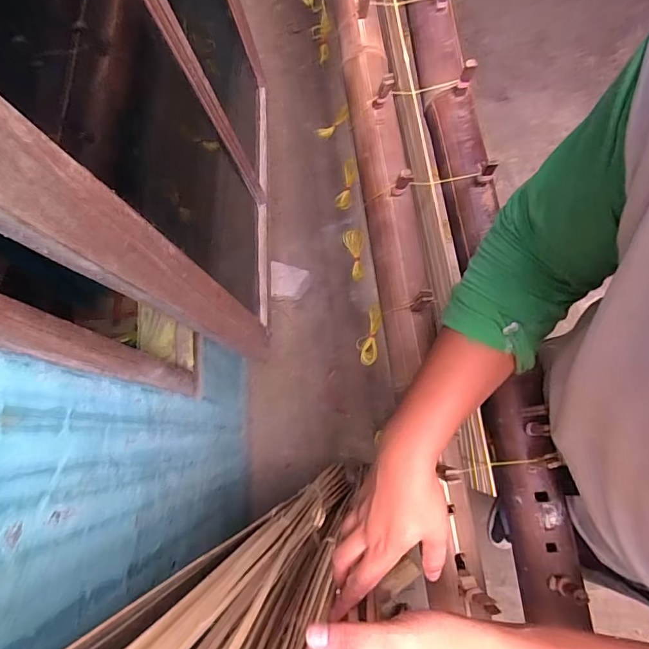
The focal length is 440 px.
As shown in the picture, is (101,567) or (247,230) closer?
(101,567)

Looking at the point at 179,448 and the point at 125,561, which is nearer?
the point at 125,561

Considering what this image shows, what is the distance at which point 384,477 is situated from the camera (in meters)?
0.405

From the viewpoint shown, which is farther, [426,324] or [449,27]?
[449,27]

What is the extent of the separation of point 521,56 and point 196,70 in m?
1.657

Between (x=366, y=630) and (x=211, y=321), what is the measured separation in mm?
343

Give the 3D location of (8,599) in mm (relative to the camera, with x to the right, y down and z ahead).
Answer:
(-230, 201, 322)

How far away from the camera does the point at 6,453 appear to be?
326 mm

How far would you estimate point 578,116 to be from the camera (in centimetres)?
164.0

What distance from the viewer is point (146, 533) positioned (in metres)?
0.555

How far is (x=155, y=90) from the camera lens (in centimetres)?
82.2

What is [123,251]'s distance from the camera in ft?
1.119

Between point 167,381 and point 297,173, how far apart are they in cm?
106.4

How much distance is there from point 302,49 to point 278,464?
4.963 ft

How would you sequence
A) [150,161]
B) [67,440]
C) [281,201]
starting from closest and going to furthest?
[67,440], [150,161], [281,201]

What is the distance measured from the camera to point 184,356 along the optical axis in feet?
2.641

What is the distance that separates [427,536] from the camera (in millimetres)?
402

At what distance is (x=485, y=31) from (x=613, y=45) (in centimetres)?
48.5

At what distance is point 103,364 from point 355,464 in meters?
0.966

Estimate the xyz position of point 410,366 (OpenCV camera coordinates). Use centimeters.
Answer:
(10.5, 5.1, 54.2)

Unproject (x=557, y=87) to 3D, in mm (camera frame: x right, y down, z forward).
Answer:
(877, -893, 1672)

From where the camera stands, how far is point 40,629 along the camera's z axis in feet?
1.151

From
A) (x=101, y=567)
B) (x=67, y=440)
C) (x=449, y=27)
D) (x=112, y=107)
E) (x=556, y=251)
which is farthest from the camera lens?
(x=112, y=107)
